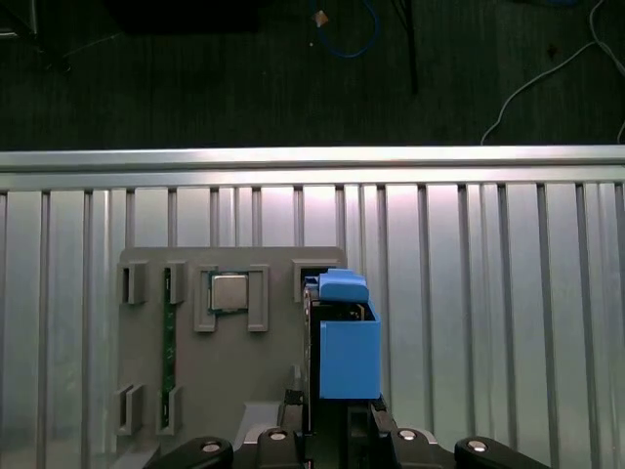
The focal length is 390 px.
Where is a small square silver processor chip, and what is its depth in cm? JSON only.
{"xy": [229, 291], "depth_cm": 34.1}
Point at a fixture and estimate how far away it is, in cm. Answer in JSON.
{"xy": [278, 382], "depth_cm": 34.8}
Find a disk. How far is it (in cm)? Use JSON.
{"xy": [349, 344], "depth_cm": 12.5}
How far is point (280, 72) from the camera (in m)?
1.185
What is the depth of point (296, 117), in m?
1.180
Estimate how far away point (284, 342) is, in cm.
35.0
